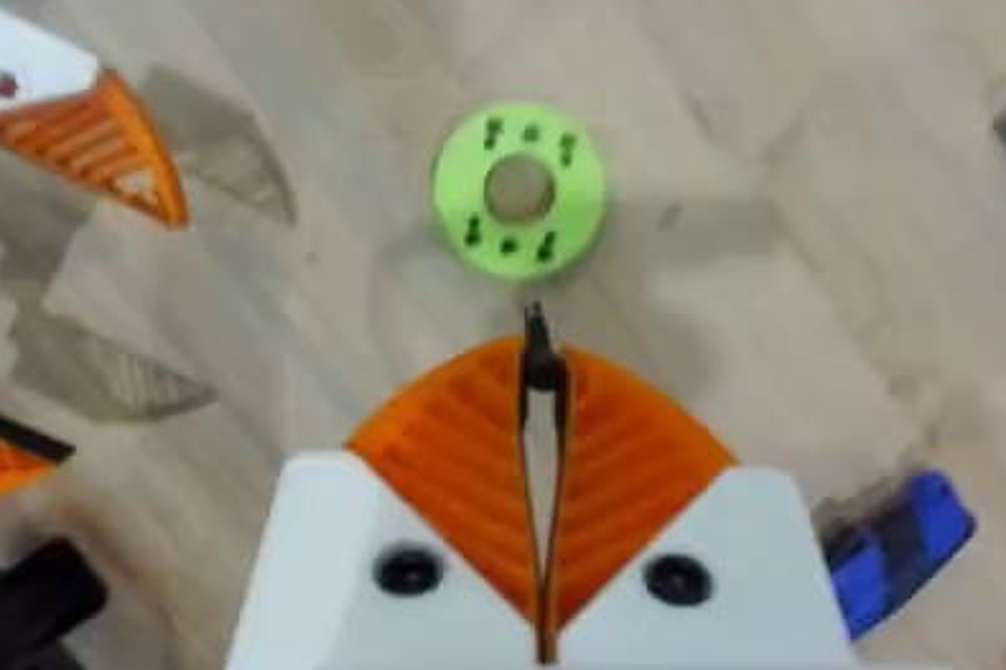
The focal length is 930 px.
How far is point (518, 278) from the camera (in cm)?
50.5
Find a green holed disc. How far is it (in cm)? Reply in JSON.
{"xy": [518, 161], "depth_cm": 49.2}
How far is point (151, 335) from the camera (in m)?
0.501
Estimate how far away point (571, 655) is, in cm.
10.7
